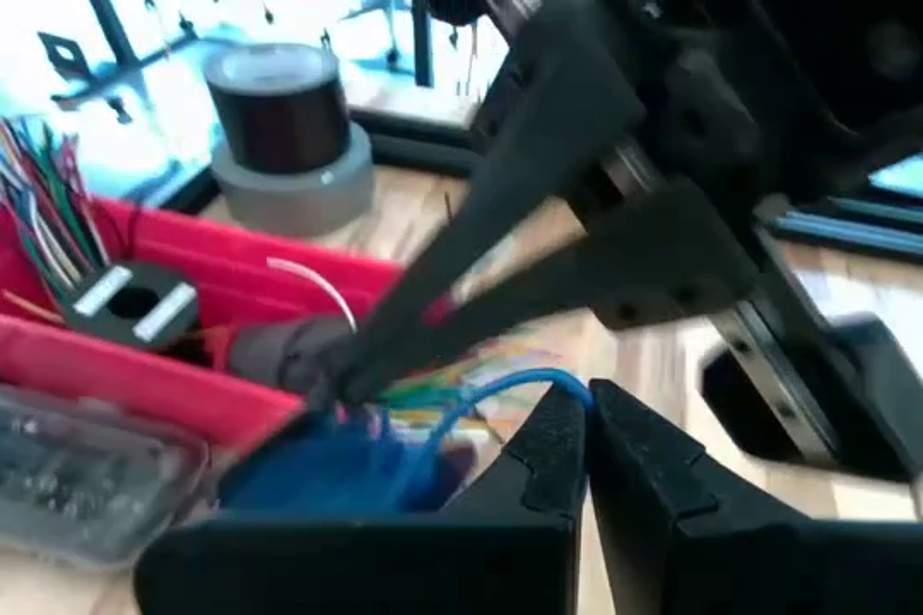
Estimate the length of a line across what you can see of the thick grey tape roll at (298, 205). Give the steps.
Actual size ≈ 12.4 cm
Edges: (226, 196), (371, 174)
Size in the image = √((371 − 226)² + (196 − 174)²) = 147 px
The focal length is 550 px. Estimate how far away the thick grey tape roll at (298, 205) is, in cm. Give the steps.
Distance = focal length × actual size ÷ size in the image = 550 × 12.4 ÷ 147 = 46.4 cm
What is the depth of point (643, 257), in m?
0.112
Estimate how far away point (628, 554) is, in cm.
7.1
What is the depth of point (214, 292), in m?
0.361
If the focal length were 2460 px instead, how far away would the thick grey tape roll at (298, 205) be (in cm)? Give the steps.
Distance = focal length × actual size ÷ size in the image = 2460 × 12.4 ÷ 147 = 207.5 cm
